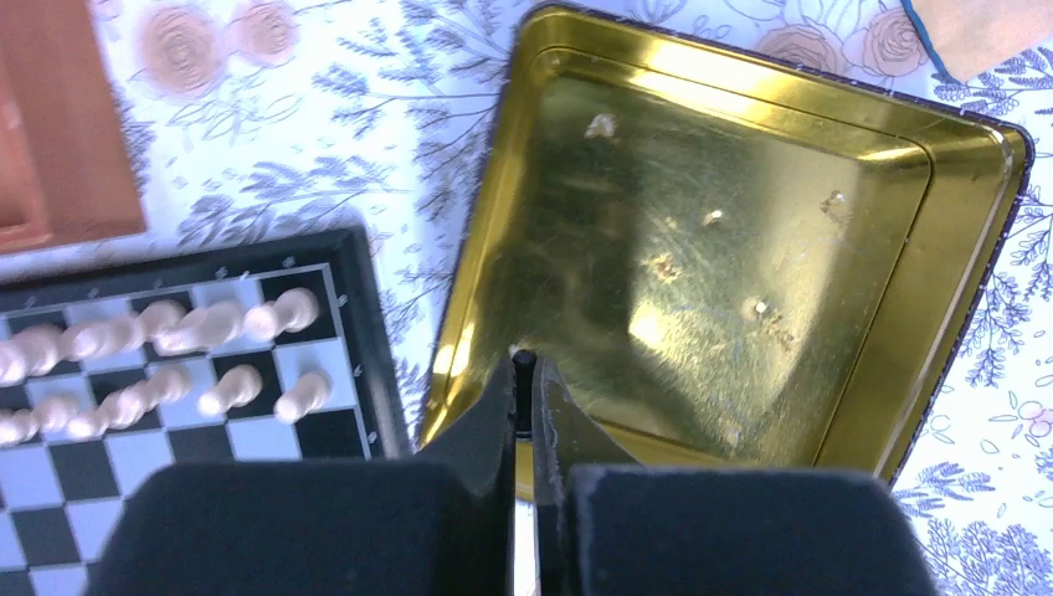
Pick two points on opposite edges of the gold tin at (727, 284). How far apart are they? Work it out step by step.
True span: about 17.9 cm
Edge pixels: (473, 219), (954, 342)
Apparent span = sqrt((954 - 473)^2 + (342 - 219)^2) = 496 px
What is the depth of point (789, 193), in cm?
22.3
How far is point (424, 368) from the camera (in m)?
0.251
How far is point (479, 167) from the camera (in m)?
0.232
